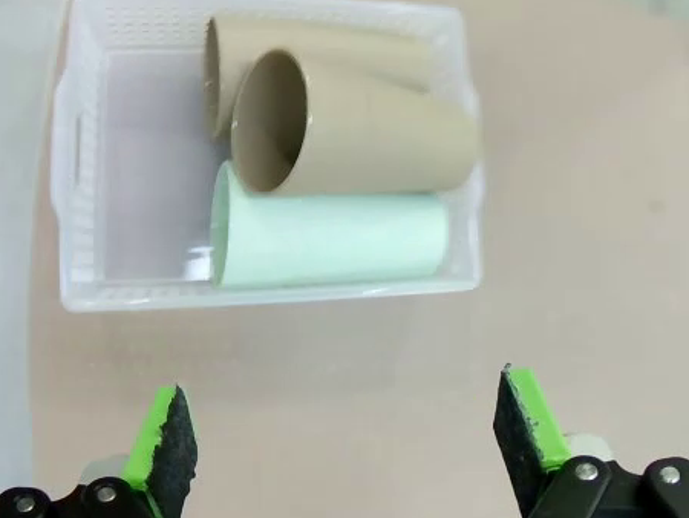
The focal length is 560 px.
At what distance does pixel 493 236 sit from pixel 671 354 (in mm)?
354

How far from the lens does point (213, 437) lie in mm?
419

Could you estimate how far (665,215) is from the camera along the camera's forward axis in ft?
2.18

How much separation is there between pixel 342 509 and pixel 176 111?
36.8 centimetres

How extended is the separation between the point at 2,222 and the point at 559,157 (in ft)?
3.54

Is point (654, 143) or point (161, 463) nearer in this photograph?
point (161, 463)

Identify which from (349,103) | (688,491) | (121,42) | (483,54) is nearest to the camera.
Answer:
(688,491)

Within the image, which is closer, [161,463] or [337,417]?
[161,463]

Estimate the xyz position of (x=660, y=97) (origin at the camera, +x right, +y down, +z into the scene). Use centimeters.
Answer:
(45.5, -22.3, 68.2)

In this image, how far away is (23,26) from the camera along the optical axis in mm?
1084

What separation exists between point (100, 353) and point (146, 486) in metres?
0.32

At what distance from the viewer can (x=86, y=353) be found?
1.260 feet

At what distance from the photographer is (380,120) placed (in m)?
0.32

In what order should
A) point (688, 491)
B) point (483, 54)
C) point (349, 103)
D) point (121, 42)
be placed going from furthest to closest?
point (483, 54) > point (121, 42) > point (349, 103) > point (688, 491)

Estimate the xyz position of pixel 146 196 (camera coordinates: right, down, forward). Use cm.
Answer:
(-15.4, -4.7, 41.0)

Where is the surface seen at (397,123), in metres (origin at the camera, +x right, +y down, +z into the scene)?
(0.033, -0.082, 0.329)

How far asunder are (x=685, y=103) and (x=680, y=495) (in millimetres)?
816

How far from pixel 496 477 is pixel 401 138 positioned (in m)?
0.38

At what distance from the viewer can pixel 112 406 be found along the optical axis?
38.9 cm

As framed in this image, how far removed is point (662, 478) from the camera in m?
0.10

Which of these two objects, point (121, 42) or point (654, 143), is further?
point (654, 143)

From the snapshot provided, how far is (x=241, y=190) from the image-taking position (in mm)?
336

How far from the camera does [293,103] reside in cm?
33.3
